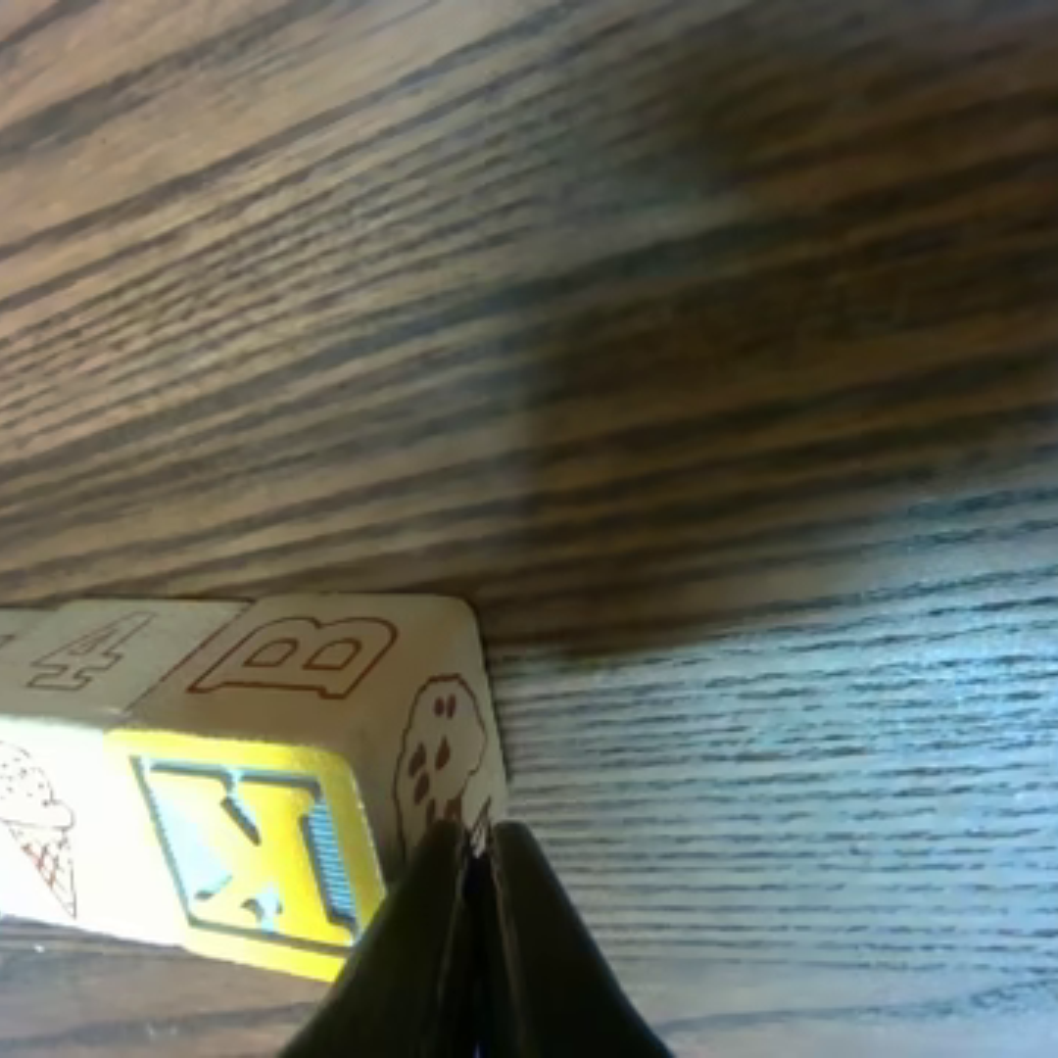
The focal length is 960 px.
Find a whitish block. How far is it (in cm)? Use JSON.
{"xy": [45, 812], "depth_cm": 10.3}
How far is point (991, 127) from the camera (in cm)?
7.3
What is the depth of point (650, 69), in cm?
7.9
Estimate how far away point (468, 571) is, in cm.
10.8
